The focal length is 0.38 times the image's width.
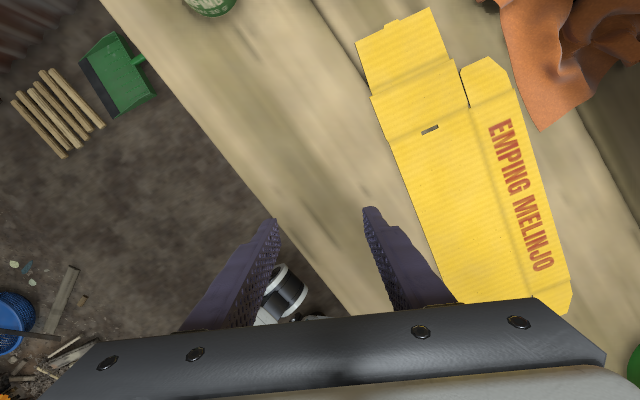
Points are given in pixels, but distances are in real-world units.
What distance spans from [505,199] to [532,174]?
0.044 metres

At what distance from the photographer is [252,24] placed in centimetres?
29.7

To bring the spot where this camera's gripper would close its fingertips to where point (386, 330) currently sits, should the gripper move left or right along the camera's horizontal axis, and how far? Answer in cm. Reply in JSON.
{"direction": "right", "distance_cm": 1.6}

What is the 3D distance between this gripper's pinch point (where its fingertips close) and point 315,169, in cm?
13.4

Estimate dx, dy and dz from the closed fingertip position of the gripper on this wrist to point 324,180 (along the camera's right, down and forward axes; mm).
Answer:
(5, -46, 122)

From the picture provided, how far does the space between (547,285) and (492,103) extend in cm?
26.0

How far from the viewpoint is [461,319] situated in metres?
0.068

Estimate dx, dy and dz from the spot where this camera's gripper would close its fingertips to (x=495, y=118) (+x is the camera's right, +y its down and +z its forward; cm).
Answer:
(21.3, -12.0, 10.9)

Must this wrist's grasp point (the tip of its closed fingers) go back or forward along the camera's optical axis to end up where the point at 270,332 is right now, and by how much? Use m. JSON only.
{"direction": "back", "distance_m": 0.135}

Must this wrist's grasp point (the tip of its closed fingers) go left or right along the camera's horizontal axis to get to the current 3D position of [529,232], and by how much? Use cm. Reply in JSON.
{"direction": "right", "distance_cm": 27.5}

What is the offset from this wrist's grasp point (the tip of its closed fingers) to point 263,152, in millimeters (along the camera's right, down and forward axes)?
(-71, -80, 115)

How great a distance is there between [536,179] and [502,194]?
4.6 cm

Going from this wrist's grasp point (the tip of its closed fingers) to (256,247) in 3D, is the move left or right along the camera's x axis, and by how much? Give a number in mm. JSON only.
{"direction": "left", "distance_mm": 39}

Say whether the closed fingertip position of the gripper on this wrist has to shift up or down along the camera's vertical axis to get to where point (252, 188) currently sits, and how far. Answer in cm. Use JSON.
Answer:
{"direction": "up", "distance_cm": 3.6}

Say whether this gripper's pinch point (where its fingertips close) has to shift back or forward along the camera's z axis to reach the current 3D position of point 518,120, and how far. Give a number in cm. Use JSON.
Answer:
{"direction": "forward", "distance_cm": 11.0}

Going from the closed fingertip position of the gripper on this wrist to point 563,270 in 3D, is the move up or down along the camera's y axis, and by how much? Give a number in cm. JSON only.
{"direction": "down", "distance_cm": 7.5}

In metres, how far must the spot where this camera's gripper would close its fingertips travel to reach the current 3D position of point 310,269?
1.042

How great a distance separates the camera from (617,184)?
0.341m

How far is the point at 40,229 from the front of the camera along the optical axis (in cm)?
114.9

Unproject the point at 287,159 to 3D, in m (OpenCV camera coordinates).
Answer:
(-0.041, -0.051, 0.324)
